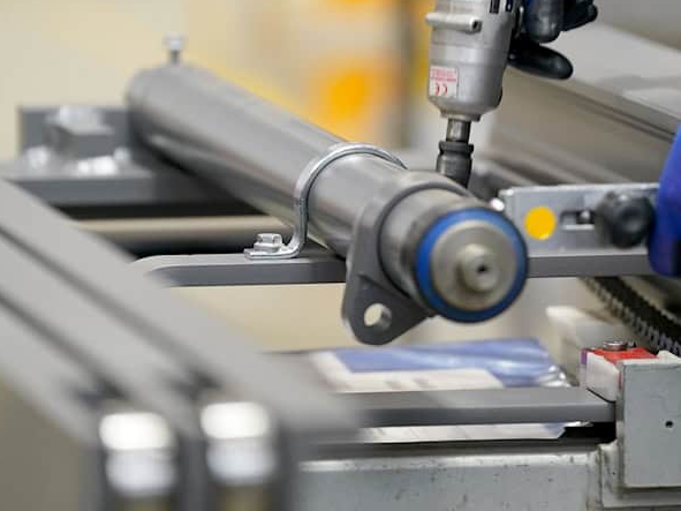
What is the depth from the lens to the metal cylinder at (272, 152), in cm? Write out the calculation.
Edge pixels: (138, 72), (518, 293)
Physical size across the line of sight ≈ 29.4 cm
Apparent size = √((518 − 138)² + (293 − 72)²) = 440 px
Focal length ≈ 4490 px
Depth = focal length × physical size ÷ apparent size = 4490 × 29.4 ÷ 440 = 300.0 cm
